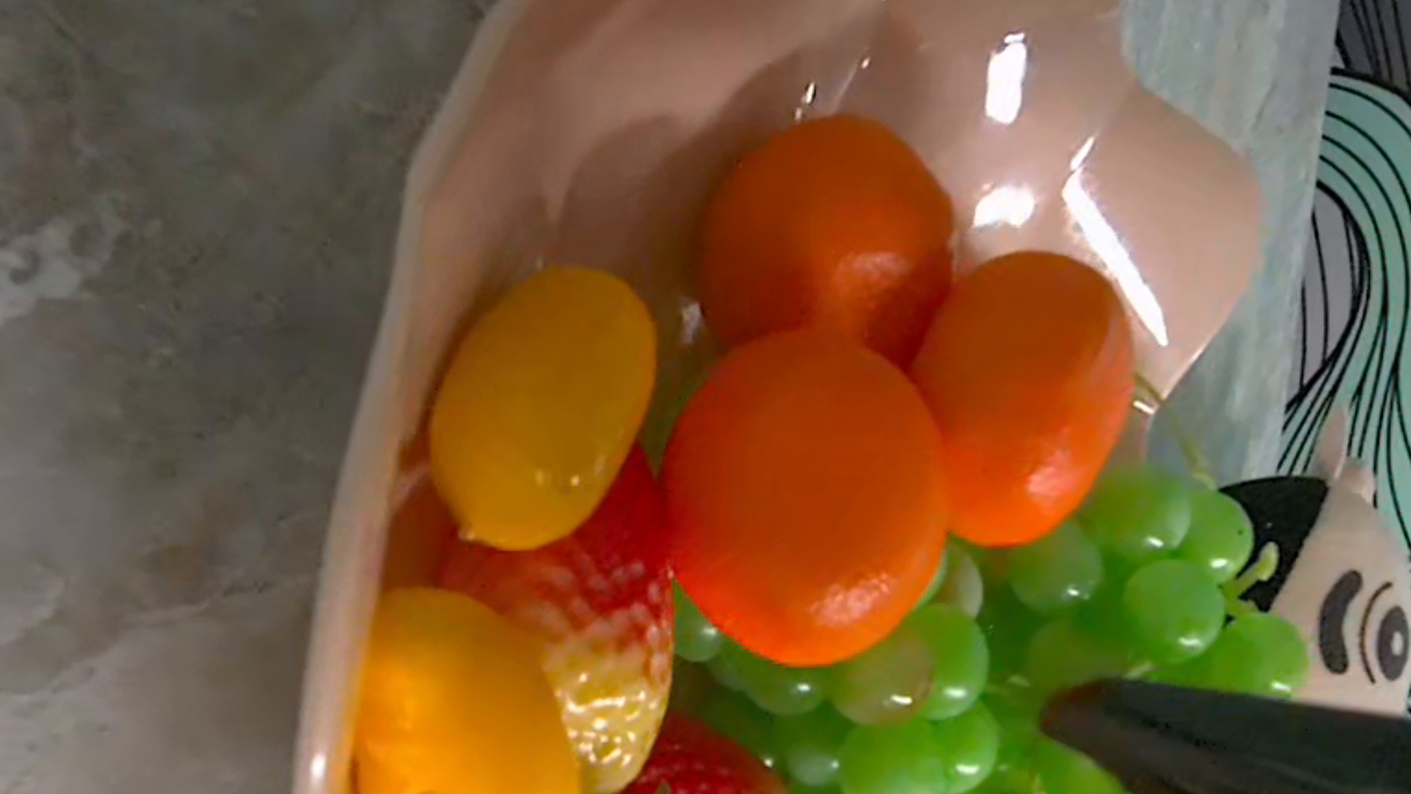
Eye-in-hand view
Operator: How far is the tangerine @ (803, 486) from me, looking through this camera? Tell me briefly.
Robot: The camera is 0.168 m from the tangerine @ (803, 486).
Operator: Could a parallel gripper set to 0.06 m close around the tangerine @ (803, 486)?
Robot: Yes
